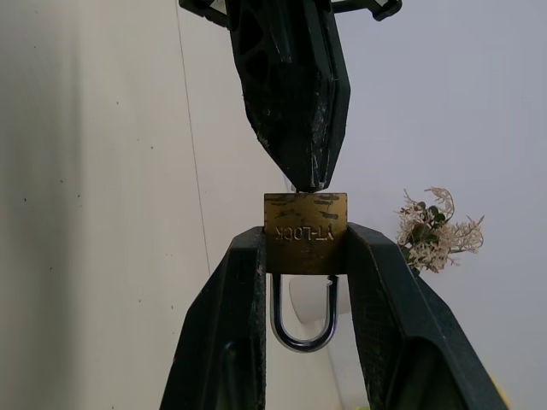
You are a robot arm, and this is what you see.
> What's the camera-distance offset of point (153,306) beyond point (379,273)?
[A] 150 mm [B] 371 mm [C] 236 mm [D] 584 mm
A
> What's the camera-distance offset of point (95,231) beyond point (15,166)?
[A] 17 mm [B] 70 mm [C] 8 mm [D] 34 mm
D
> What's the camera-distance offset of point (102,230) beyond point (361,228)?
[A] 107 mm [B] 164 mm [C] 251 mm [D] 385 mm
A
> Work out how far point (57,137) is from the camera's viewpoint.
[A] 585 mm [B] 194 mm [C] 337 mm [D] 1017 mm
B
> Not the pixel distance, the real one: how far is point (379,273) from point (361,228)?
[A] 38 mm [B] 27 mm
B
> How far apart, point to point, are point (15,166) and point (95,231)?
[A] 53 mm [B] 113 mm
A
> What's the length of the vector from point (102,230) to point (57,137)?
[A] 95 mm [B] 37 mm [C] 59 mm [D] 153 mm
C
